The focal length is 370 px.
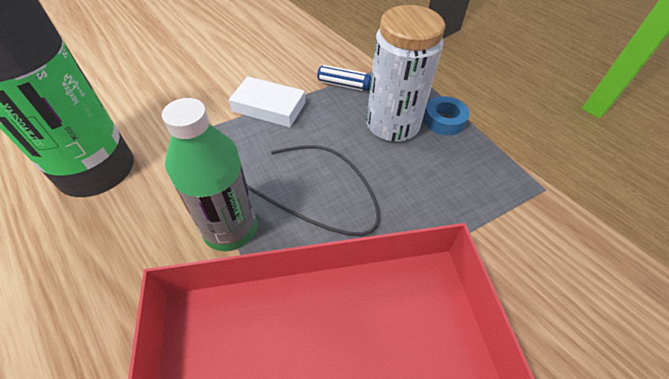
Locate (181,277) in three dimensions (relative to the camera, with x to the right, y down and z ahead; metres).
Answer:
(-0.137, 0.078, 0.330)

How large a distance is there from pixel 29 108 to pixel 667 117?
2.231 m

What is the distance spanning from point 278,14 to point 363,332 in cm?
56.7

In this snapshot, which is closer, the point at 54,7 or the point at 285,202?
the point at 285,202

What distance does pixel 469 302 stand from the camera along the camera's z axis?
0.353 meters

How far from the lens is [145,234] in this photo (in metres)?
0.393

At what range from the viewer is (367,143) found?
47.8 centimetres

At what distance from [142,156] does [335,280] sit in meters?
0.287

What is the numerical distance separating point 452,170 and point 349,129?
0.142m

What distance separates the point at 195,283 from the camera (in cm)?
34.4

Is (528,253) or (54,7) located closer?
(528,253)

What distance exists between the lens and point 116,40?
60.7cm

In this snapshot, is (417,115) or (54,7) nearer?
(417,115)

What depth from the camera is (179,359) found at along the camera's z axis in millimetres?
318

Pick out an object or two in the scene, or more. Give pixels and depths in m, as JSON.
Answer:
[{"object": "box", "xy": [267, 101], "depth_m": 0.490}, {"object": "jar", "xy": [403, 70], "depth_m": 0.389}, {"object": "bottle", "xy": [208, 177], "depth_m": 0.292}]

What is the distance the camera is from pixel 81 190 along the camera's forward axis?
1.348 ft

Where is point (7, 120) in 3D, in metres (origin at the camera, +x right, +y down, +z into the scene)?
(-0.288, -0.061, 0.326)

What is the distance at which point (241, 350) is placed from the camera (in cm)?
32.3
